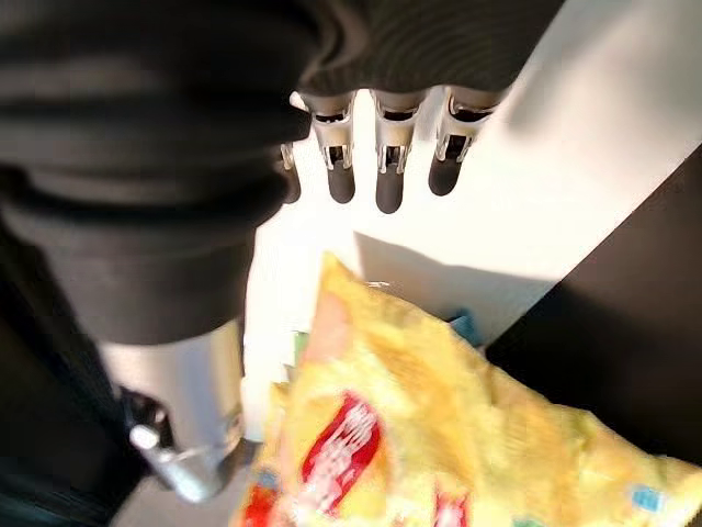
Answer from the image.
Estimate the camera's range to the point at 361,70. 7.3cm
Judging from the image, how far is the point at 578,29 from the point at 408,122? 9.1cm
how far away is the point at 92,233 from the camera in this shot 5.0cm
In this picture, how far from the camera is the point at 128,335? 6.5cm
Length of the straight line joining the point at 128,335 and the point at 361,70? 7.0cm
The point at 408,122 vs the point at 267,32, which is nearer the lens? the point at 267,32
